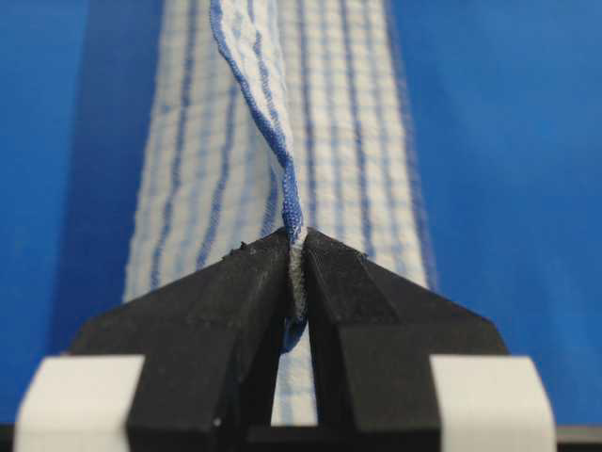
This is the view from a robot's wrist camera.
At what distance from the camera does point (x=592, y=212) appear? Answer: Approx. 30.6 centimetres.
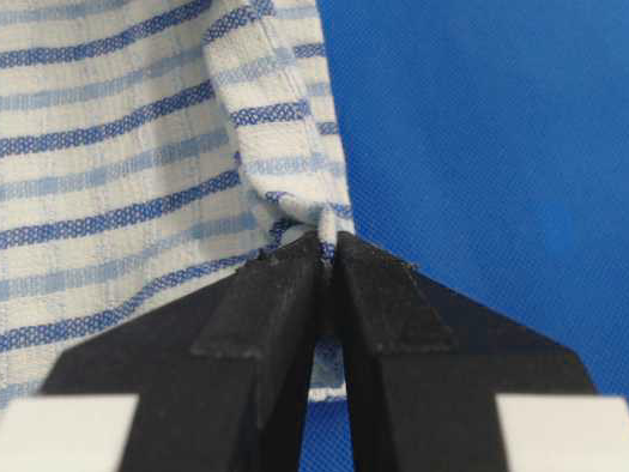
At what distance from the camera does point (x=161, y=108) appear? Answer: Approx. 21.8 centimetres.
